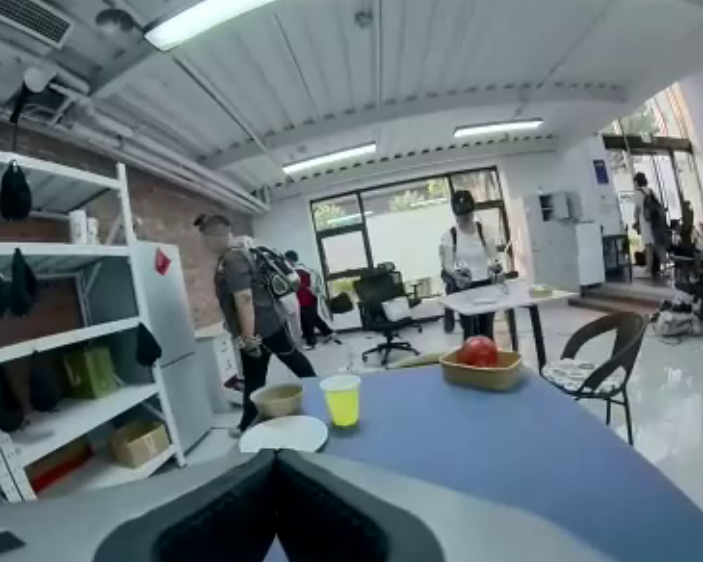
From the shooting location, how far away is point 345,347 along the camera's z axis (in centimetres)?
416.7

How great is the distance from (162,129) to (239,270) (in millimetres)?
2121

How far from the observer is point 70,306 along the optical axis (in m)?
1.378

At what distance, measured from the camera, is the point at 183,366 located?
69.98 inches

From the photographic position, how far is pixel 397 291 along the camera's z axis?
412.4 cm

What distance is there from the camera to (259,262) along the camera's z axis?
190.3 cm

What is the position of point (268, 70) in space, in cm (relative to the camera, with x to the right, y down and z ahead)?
(-62.0, -185.8, 220.1)

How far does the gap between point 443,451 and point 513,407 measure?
18.8 centimetres

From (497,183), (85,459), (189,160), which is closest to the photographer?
(85,459)

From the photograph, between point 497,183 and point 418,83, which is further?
point 497,183

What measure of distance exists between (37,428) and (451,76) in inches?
172.86

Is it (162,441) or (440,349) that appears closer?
(162,441)

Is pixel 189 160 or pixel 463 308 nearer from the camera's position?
pixel 463 308

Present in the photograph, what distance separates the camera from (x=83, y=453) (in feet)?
3.683

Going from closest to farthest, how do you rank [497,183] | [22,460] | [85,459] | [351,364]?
[22,460] < [85,459] < [351,364] < [497,183]

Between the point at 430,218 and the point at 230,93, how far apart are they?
3959 millimetres

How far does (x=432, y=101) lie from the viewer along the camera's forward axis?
10.607 feet

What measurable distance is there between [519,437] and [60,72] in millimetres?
2595

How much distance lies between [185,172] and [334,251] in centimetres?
308.7

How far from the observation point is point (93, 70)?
134.9 centimetres

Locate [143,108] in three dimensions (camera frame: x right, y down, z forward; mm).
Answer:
(-1787, -1658, 2038)

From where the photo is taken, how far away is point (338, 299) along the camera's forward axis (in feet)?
17.713

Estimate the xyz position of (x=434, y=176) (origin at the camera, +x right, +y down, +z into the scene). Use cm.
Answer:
(152.5, -187.8, 527.4)
